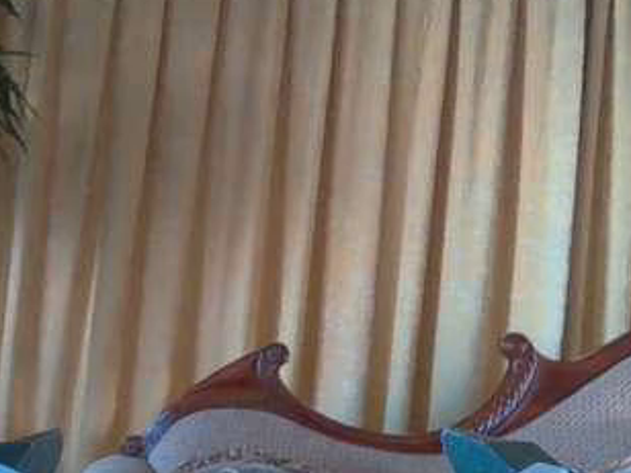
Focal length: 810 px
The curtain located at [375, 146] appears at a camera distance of 2.50 m.
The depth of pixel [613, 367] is 1.95 m.
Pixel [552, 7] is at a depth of 2.52 m.
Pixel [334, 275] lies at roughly 2.48 m from the camera.
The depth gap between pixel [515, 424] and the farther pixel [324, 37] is 0.59 m.
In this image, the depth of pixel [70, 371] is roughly 2.46 m.
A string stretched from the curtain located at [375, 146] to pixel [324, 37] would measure 0.37 m.
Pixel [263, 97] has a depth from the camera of 2.50 m.
